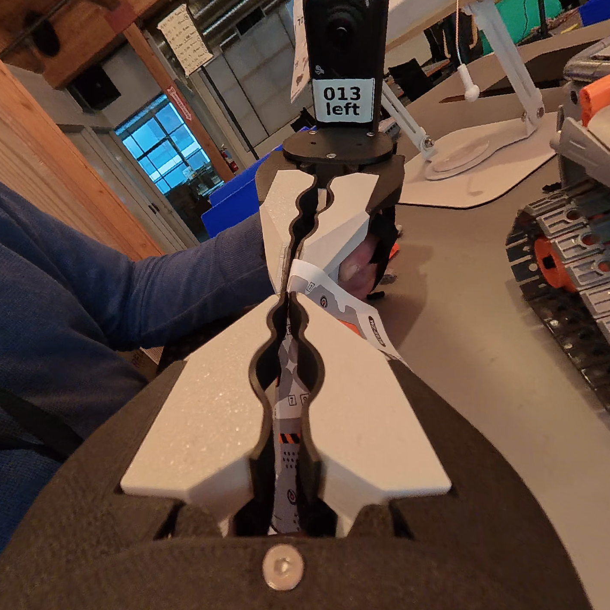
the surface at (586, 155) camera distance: 0.134 meters
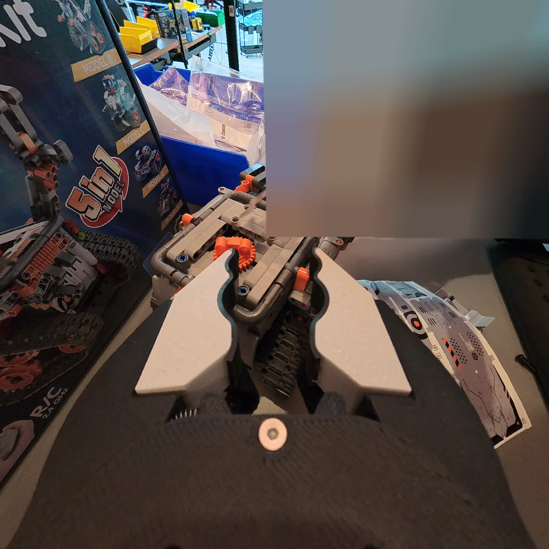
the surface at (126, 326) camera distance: 0.241 meters
